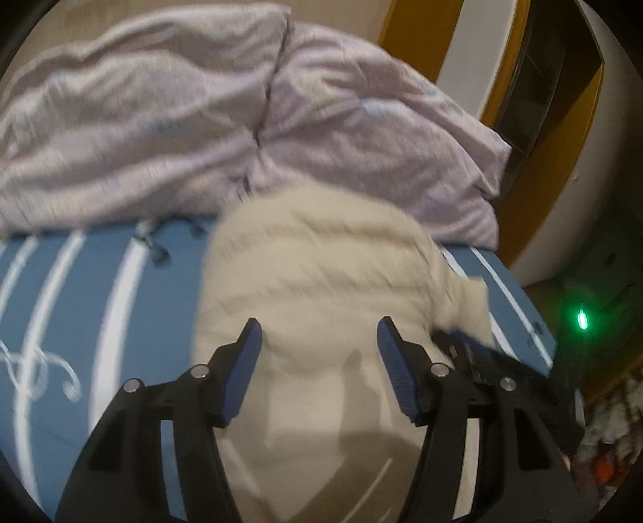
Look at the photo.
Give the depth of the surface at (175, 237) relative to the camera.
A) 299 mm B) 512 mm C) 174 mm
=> A)
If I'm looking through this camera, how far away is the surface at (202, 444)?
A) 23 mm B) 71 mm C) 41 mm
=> C)
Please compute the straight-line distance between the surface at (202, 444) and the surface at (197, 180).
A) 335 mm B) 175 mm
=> A)
